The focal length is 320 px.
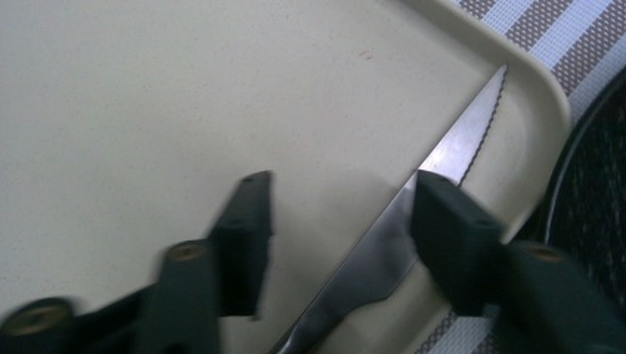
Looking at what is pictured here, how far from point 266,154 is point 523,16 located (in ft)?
0.394

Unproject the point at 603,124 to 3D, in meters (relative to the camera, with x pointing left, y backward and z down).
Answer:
(-0.092, -0.101, -0.017)

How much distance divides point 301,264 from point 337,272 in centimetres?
1.5

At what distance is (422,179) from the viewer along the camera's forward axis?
0.090m

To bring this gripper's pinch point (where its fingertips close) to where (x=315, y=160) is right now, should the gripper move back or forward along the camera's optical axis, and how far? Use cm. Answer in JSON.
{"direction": "forward", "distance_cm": 1.9}

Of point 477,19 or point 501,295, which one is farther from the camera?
point 477,19

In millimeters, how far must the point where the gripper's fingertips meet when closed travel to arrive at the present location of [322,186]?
19

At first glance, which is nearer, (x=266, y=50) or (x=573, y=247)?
(x=573, y=247)

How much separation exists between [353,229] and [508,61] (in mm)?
86

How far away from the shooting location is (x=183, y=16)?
0.146 m

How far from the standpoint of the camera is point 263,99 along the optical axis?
0.449ft

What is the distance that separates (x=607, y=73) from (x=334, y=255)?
0.419 feet

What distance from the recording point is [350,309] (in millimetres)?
122

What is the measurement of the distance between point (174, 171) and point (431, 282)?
11.4 centimetres

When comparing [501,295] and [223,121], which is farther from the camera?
[223,121]

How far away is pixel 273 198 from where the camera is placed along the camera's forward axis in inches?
5.21

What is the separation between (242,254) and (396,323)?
77mm

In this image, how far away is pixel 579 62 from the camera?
12.6cm

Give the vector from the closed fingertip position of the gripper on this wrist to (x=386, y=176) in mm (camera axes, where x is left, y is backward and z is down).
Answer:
(-20, -15, -7)

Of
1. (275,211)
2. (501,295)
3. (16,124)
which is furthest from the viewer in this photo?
(16,124)

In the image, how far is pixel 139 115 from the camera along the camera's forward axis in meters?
0.145

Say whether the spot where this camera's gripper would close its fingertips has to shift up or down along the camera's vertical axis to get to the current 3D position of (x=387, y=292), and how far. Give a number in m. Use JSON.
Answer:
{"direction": "down", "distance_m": 0.037}

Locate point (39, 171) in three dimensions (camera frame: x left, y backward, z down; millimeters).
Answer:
(127, -148, -2)

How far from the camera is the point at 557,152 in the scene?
0.109 meters

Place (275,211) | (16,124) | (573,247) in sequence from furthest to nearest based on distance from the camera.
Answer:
1. (16,124)
2. (275,211)
3. (573,247)

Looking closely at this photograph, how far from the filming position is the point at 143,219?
140mm

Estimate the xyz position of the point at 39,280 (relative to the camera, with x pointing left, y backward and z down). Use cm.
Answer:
(12.2, -14.3, 4.7)
